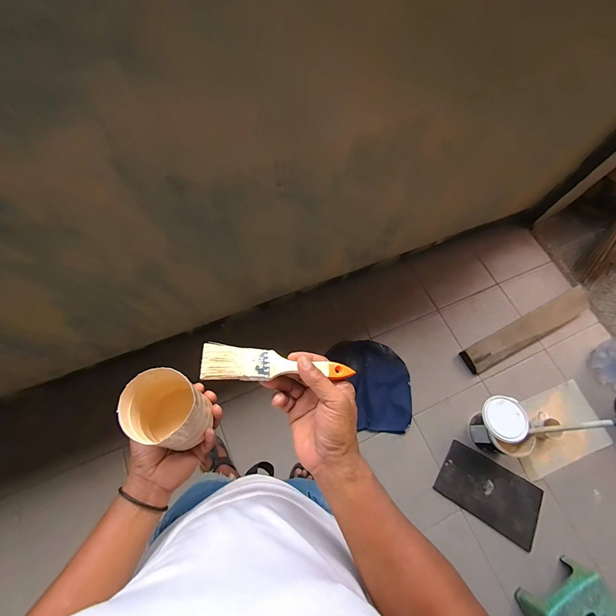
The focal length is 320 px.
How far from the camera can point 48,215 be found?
681 mm

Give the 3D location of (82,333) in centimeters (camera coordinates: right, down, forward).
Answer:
(-79.7, 9.0, 112.3)

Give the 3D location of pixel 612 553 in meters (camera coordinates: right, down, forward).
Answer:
(1.213, 0.981, 1.266)

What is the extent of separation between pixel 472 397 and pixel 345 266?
835 mm

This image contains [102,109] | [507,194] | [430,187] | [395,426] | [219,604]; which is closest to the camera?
[219,604]

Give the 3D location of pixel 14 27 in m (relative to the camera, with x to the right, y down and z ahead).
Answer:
(-0.398, -0.379, 0.429)

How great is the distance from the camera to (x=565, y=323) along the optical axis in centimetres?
157.6

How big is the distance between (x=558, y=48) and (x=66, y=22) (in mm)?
1142

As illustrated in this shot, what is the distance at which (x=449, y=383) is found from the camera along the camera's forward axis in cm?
147.2

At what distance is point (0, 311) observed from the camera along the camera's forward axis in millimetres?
879

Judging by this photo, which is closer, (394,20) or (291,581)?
(291,581)

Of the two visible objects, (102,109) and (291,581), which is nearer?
(291,581)

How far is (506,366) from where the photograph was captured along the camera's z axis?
1.527 metres

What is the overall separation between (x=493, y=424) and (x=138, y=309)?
4.655 ft

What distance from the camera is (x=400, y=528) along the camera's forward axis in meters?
0.339

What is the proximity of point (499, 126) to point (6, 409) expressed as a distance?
204.8 cm

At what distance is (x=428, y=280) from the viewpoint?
1.709m

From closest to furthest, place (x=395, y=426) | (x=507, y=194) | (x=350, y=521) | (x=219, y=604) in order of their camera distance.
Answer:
(x=219, y=604) → (x=350, y=521) → (x=395, y=426) → (x=507, y=194)

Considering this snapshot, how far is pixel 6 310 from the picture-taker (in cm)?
88.4

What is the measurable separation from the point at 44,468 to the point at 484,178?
214.6cm

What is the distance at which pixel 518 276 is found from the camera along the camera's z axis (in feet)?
5.677

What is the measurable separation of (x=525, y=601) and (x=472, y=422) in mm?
641

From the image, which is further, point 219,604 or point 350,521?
point 350,521
